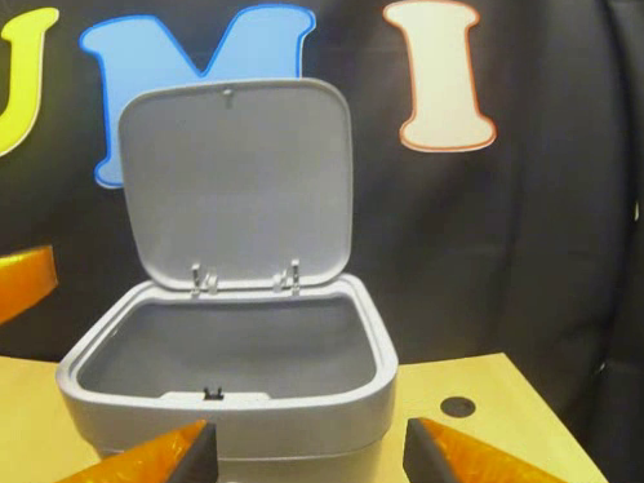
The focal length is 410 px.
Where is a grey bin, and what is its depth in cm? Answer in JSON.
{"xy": [248, 326], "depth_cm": 36.6}
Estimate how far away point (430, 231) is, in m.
0.621
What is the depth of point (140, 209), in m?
0.329
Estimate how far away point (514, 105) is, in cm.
56.8
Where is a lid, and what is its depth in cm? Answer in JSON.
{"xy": [236, 149], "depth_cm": 31.7}
